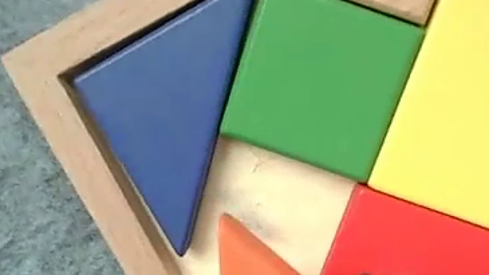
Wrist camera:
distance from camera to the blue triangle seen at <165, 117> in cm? 13.8 centimeters
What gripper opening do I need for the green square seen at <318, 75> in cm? 3.5 centimeters
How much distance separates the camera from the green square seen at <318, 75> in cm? 13.2 centimeters
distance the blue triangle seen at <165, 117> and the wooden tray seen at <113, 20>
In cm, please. 2.3 centimeters
